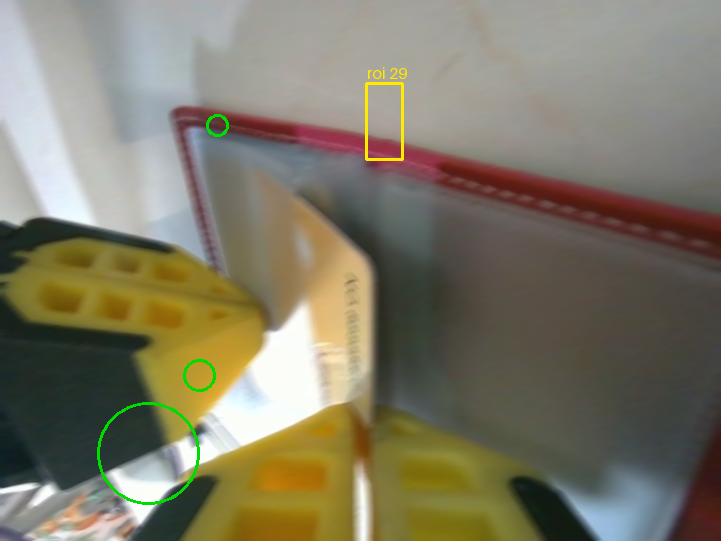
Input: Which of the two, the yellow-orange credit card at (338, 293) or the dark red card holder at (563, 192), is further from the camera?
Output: the yellow-orange credit card
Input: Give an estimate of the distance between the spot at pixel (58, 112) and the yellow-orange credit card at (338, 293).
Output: around 0.291 m
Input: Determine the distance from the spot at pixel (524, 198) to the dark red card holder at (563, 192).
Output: around 0.006 m
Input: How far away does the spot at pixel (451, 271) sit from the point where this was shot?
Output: around 0.081 m
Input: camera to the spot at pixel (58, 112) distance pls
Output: around 0.281 m
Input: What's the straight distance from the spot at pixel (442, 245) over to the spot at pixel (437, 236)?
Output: around 0.002 m
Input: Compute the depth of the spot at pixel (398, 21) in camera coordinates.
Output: around 0.071 m
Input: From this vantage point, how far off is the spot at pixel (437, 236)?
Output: around 0.079 m
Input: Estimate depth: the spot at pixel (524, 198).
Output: around 0.064 m
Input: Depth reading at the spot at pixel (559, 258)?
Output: around 0.064 m
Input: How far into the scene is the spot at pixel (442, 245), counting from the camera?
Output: around 0.079 m
